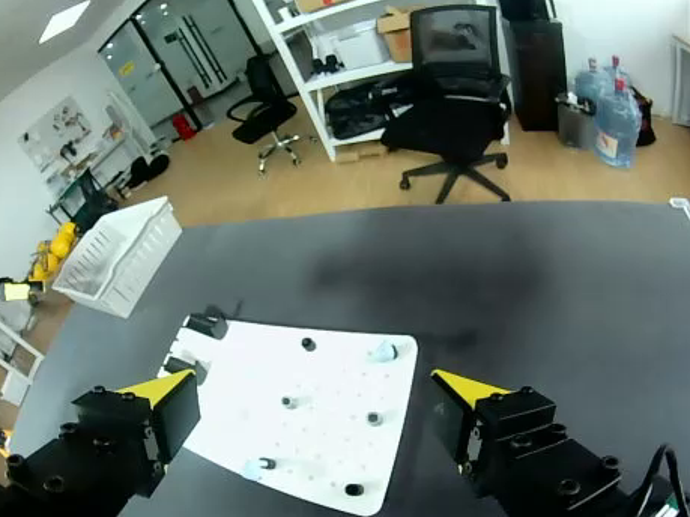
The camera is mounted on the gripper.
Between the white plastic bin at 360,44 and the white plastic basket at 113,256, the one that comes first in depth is the white plastic basket.
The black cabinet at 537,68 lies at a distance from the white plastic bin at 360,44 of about 102.0 cm.
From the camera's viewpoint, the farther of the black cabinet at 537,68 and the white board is the black cabinet.
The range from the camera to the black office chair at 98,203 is 236.4 cm.
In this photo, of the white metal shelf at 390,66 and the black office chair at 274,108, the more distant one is the black office chair.
